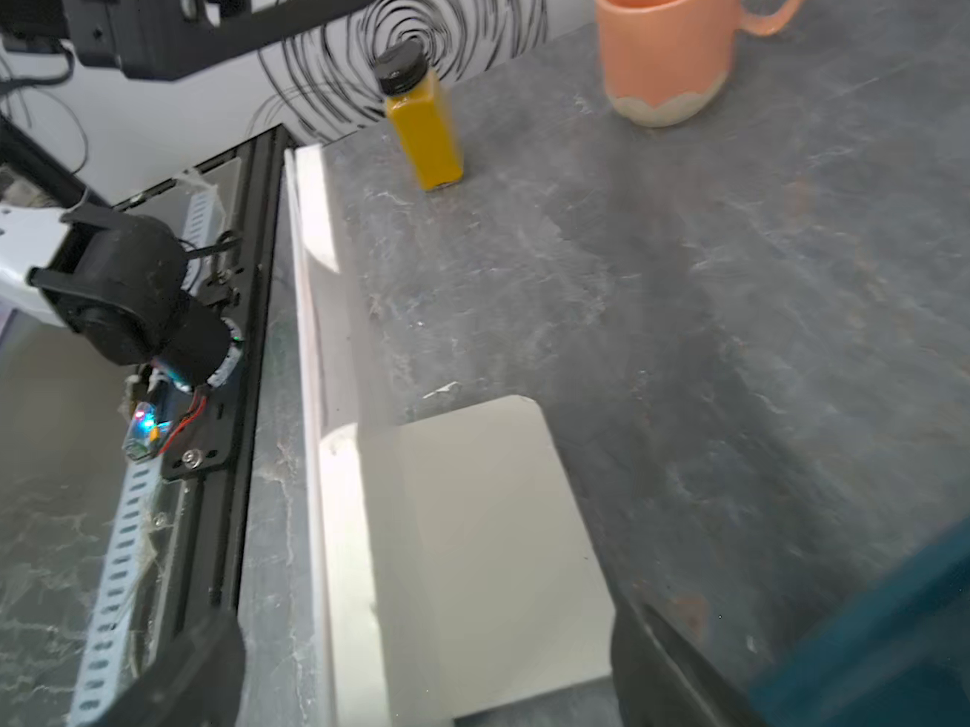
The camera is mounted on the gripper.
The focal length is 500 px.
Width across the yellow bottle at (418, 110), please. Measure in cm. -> Around 4.5 cm.
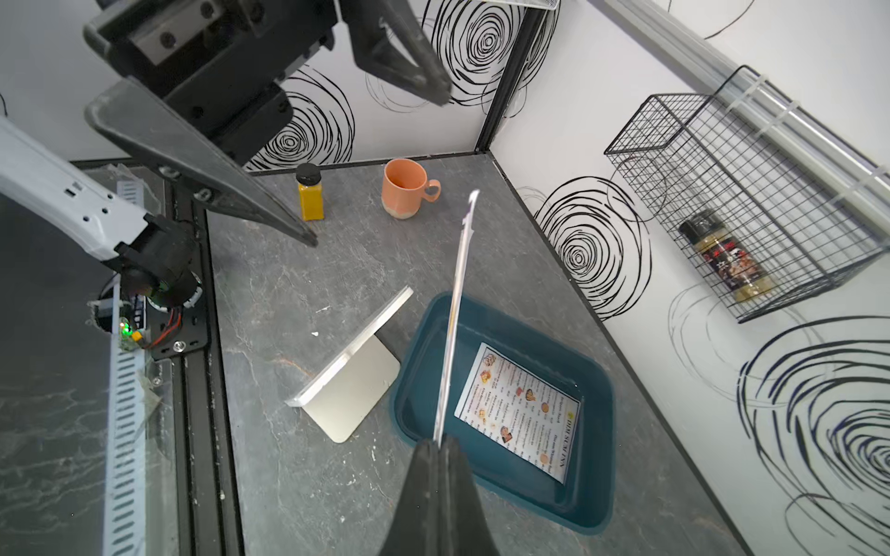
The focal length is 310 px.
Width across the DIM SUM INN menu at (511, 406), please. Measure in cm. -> Around 13.6 cm.
